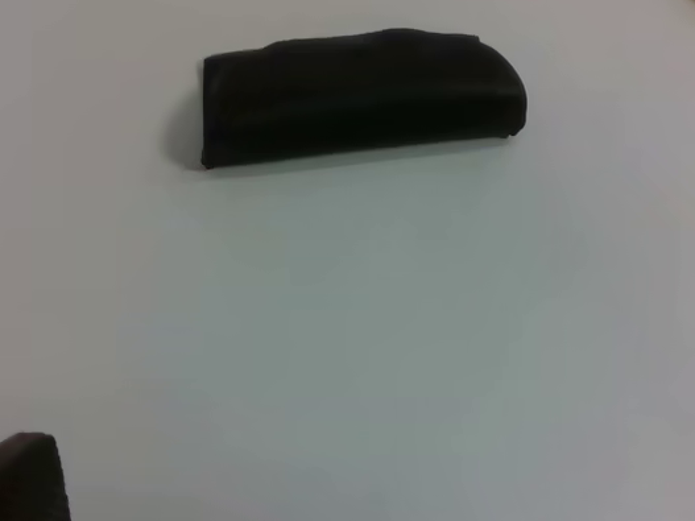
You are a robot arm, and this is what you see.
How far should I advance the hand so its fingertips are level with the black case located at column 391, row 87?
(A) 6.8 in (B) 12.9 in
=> B
